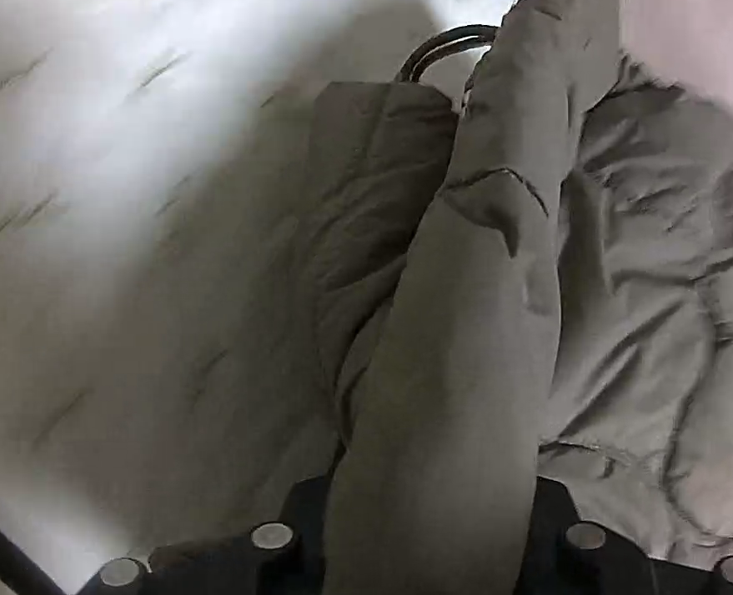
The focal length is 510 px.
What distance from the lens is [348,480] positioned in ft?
0.273

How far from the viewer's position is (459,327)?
94 millimetres

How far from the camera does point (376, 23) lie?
0.235 meters

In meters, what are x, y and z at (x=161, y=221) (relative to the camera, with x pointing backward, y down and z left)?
(-0.160, -0.025, 0.069)

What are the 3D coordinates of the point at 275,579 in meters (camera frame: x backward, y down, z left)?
(-0.074, 0.045, 0.016)

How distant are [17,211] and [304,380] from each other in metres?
0.117

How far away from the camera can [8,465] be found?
0.117 metres

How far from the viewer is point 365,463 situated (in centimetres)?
8.3

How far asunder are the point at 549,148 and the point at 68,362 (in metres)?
0.151

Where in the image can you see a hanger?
(443, 44)

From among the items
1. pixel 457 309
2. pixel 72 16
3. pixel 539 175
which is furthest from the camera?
pixel 72 16

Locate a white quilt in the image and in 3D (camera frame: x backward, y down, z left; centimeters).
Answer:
(42, 98), at (-13.4, -6.4, 10.8)

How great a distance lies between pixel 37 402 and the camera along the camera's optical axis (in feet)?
0.417

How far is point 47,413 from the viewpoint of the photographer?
0.422 feet

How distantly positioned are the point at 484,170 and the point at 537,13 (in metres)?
0.080

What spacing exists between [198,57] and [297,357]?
0.393ft

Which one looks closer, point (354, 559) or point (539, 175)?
point (354, 559)

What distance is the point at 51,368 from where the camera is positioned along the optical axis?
0.132m

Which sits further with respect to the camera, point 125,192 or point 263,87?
point 263,87

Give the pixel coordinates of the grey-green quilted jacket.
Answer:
(568,265)
